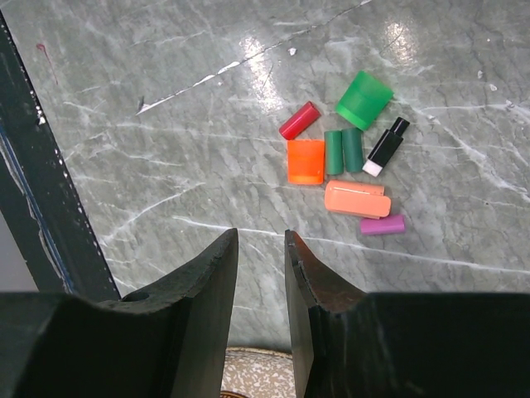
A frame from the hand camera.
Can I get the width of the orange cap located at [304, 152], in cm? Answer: roughly 2.7 centimetres
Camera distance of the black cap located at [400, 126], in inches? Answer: 8.3 inches or so.
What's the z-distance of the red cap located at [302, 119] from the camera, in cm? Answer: Its depth is about 23.1 centimetres.
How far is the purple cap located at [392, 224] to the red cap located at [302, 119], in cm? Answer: Estimated: 9.6 centimetres.
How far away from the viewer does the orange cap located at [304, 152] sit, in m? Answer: Roughly 0.234 metres from the viewpoint.
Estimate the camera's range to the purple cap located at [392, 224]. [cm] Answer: Approximately 22.5 centimetres.
